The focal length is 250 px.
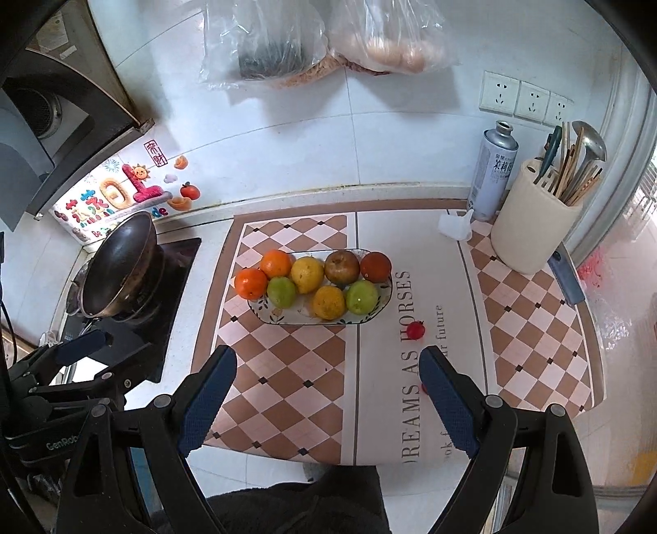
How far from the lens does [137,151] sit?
44.7cm

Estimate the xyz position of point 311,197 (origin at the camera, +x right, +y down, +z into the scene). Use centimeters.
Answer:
(-3.7, -20.0, 60.1)

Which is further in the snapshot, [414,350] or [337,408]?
[414,350]

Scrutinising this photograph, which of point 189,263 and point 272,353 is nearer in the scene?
point 272,353

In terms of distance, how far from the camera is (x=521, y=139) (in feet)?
1.240

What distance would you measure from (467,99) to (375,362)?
531 millimetres

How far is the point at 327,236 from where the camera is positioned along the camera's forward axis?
56.5 cm

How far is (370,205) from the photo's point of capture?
23.39 inches

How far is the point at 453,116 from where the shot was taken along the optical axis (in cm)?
38.6

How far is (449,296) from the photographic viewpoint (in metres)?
0.442

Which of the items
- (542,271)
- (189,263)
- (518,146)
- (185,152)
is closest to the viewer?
(518,146)

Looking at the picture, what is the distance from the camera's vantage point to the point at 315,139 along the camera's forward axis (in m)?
0.472

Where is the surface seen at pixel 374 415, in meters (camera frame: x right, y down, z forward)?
(0.076, 0.219, 0.359)

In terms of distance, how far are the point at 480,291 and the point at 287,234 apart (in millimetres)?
444

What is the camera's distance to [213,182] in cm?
56.9

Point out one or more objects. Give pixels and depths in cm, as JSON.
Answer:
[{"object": "brown fruit", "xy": [341, 267], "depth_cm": 43.9}, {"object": "patterned oval plate", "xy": [283, 318], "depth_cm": 46.1}, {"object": "dark wok", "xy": [119, 267], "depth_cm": 55.2}, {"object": "cream utensil holder", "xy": [534, 229], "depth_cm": 34.2}, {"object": "spray can", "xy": [492, 168], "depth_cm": 39.6}]

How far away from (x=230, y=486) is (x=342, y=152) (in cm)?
147.2

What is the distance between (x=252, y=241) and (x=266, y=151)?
220mm
